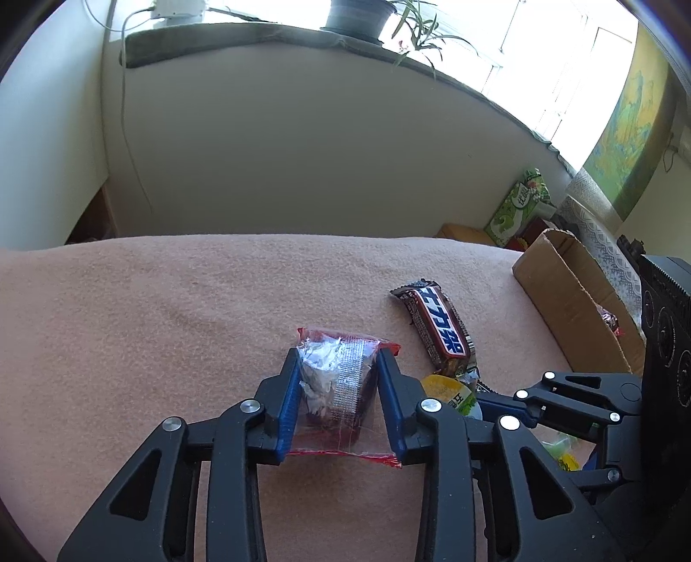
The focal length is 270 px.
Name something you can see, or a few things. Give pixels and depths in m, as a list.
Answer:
- chocolate bar (441, 329): 0.154 m
- yellow-green packet (449, 389): 0.130 m
- open cardboard box (562, 294): 0.194 m
- pink blanket (173, 324): 0.126 m
- green carton (518, 208): 0.739 m

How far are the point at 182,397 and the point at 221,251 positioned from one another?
0.332 feet

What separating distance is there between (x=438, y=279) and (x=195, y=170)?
1.697 feet

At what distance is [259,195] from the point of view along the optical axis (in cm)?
56.3

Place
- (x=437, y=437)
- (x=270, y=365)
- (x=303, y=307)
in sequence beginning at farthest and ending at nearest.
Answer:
(x=303, y=307), (x=270, y=365), (x=437, y=437)

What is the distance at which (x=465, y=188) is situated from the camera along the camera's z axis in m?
0.716

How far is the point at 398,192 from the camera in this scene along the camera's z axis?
26.34 inches

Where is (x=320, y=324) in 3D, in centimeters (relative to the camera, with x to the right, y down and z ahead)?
(-1.2, 2.2, 15.5)

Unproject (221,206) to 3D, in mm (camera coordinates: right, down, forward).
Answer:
(-275, -186, 554)

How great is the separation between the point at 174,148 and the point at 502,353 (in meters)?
0.613

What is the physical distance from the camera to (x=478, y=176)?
68.5 centimetres

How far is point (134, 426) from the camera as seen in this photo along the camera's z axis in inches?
3.35

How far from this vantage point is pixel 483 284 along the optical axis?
0.739 feet

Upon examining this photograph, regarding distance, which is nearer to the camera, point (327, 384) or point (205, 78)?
point (327, 384)

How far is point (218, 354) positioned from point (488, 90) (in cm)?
78.2

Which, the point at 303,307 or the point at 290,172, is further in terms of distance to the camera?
the point at 290,172

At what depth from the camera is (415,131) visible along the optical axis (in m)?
0.533

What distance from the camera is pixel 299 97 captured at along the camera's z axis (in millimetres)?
413
